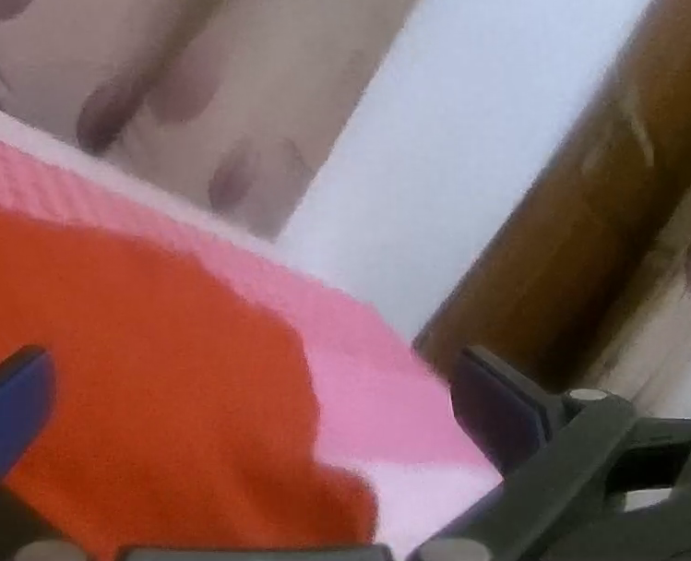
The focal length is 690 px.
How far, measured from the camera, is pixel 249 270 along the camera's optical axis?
0.60 meters

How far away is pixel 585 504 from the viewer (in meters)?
0.08

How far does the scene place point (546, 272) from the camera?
1172mm

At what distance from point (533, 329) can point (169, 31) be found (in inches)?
35.72

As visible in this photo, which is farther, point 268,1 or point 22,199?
point 268,1

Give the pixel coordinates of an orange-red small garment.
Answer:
[96, 358]

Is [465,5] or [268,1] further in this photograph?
[465,5]

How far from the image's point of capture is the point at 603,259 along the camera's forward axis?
4.149 feet

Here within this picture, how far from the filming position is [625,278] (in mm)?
1319

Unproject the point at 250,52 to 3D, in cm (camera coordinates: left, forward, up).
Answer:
(8.6, 60.4, 21.1)

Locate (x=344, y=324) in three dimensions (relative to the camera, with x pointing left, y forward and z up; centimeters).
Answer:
(0.1, 66.2, -4.2)

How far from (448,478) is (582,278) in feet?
2.66

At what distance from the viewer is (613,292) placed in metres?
1.32

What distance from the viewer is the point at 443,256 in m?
0.98

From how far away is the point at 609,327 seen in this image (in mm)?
1301

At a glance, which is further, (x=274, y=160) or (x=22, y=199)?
(x=274, y=160)

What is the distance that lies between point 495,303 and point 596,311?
1.103 feet

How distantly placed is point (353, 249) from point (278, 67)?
0.29 meters
